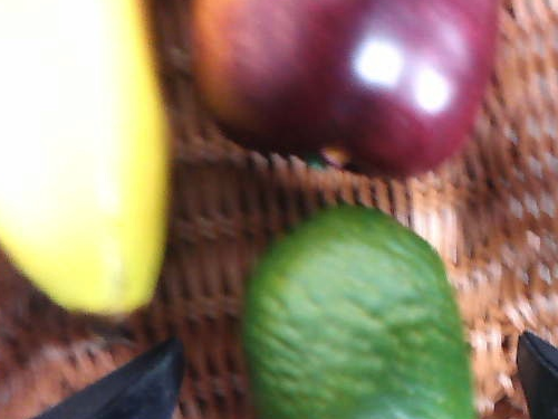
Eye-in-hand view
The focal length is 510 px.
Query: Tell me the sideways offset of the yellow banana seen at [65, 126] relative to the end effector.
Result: 5.7 cm to the left
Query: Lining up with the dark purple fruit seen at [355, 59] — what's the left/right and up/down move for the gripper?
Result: 0.0 cm to the left / 6.7 cm up
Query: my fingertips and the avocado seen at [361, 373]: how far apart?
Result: ~2.0 cm
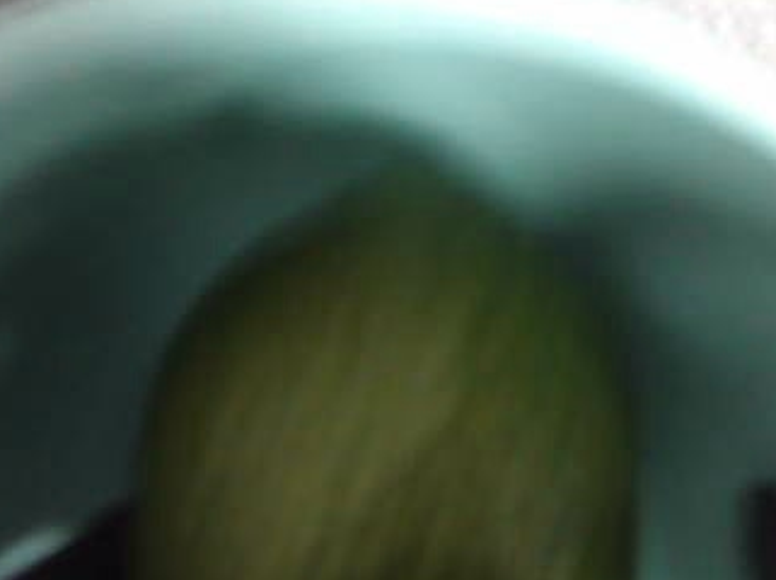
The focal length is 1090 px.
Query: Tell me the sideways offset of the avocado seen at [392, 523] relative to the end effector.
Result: 0.6 cm to the left
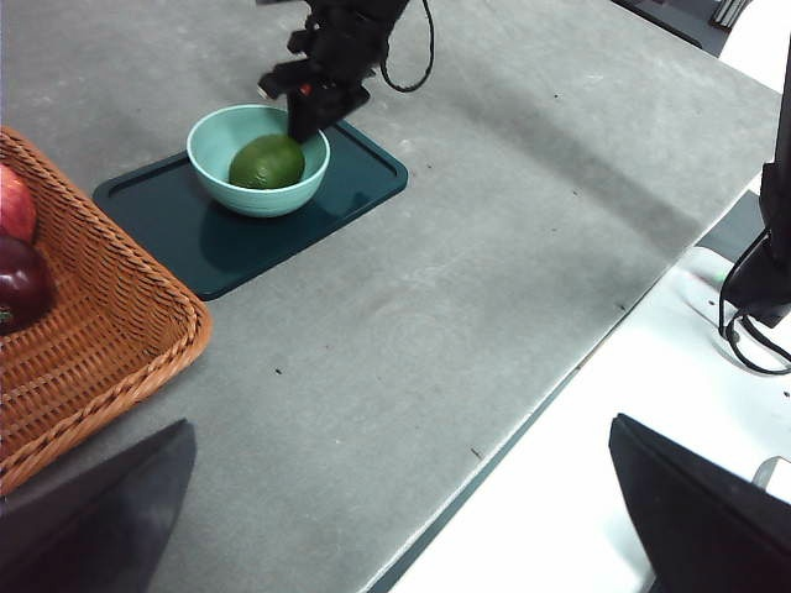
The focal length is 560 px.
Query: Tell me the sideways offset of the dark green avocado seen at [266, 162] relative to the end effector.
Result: 12.2 cm to the left
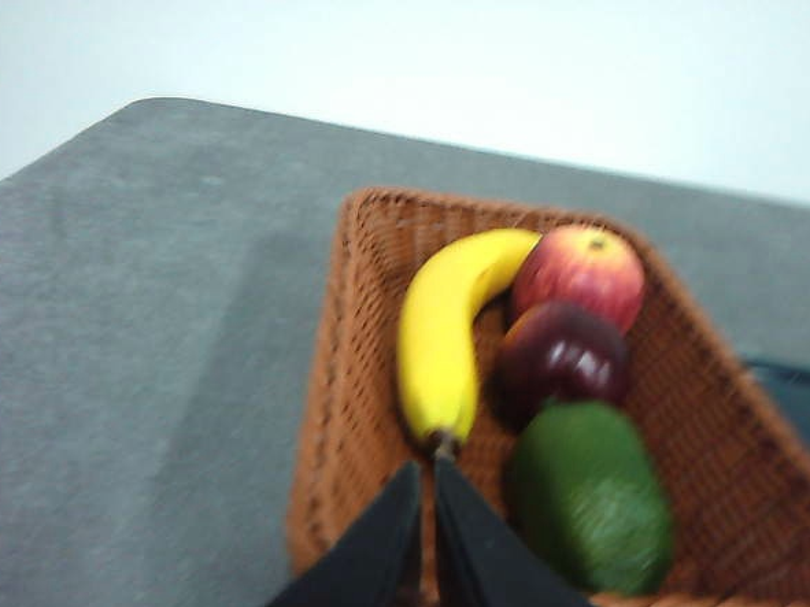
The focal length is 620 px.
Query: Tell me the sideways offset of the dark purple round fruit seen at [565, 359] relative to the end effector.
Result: 6.0 cm to the right
